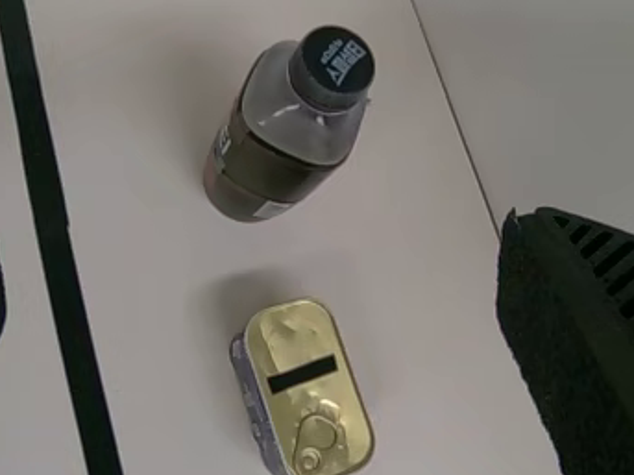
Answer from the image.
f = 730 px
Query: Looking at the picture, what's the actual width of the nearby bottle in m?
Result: 0.066 m
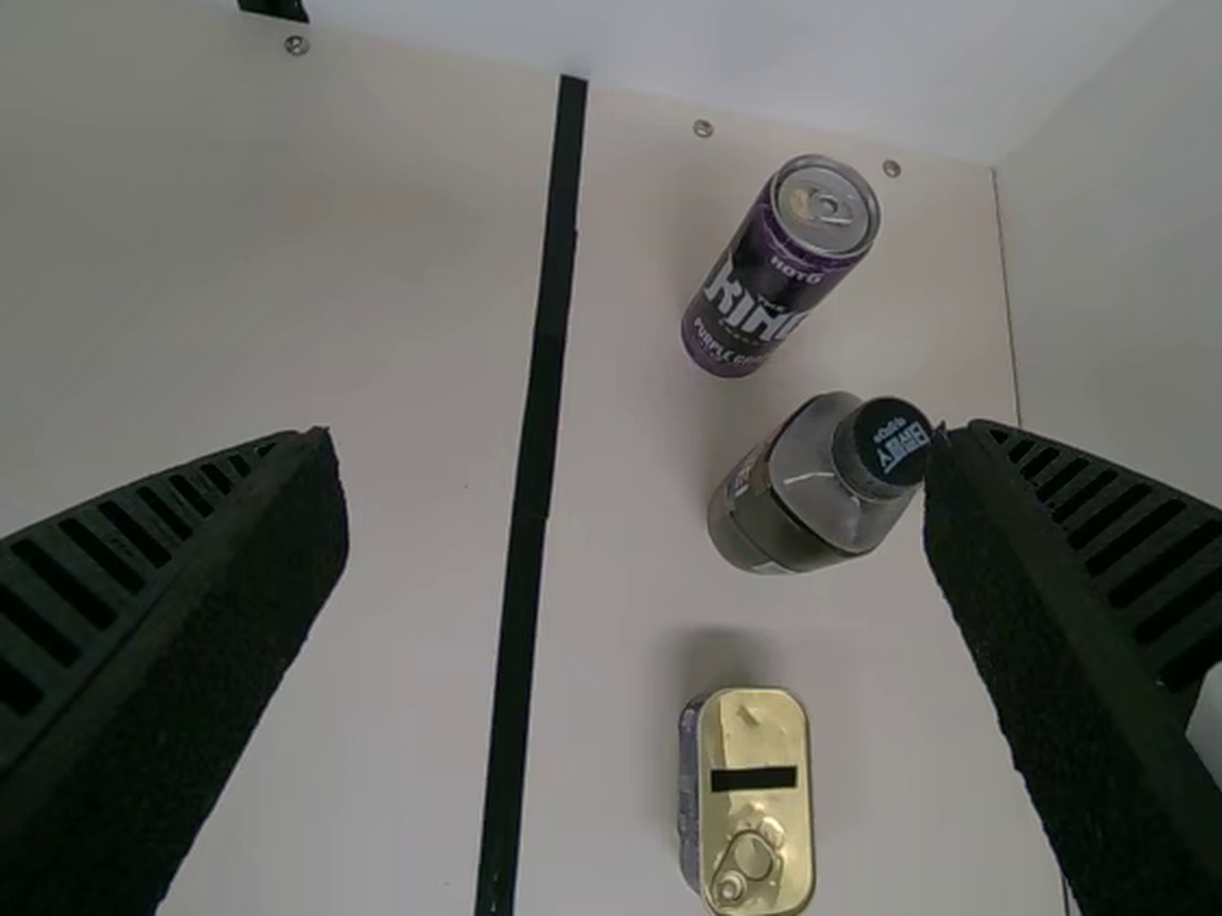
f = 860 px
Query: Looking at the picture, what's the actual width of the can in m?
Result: 0.053 m
